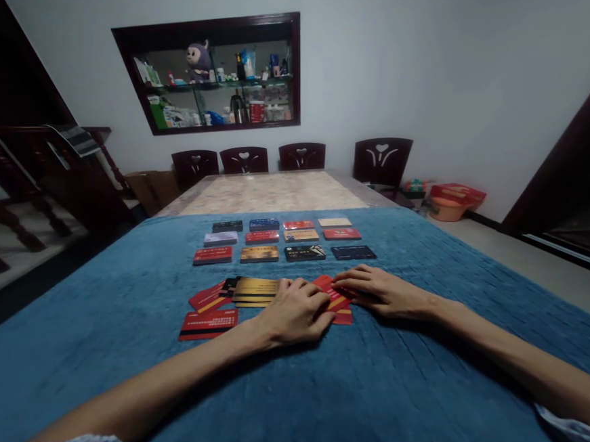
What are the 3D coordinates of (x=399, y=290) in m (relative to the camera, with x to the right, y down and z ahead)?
(0.150, 0.135, 0.345)

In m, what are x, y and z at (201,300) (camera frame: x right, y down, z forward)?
(-0.166, 0.187, 0.365)

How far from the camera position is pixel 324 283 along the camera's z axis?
0.420 metres

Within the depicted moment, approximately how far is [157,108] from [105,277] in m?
1.986

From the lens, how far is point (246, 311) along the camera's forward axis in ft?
1.149

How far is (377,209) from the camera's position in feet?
2.592

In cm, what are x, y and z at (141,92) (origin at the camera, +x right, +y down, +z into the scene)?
(-120.4, -135.1, 146.5)

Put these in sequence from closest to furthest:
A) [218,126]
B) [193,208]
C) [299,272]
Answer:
1. [299,272]
2. [193,208]
3. [218,126]

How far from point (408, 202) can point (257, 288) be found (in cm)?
171.4

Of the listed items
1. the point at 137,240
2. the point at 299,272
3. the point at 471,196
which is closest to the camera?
the point at 299,272

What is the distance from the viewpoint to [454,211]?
212.2 centimetres

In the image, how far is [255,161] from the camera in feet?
6.001

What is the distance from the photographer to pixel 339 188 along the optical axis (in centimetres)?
104.7

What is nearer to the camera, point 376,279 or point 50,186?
point 376,279

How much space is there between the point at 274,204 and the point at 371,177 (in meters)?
1.409

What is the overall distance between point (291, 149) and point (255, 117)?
471mm

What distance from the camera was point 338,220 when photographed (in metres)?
0.682

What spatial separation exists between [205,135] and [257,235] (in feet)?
5.966

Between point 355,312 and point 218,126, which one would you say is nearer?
point 355,312

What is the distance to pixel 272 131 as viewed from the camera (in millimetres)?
1796

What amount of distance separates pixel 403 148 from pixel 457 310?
1.864 metres

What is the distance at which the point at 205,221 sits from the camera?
2.255 feet

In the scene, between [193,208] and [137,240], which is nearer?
[137,240]
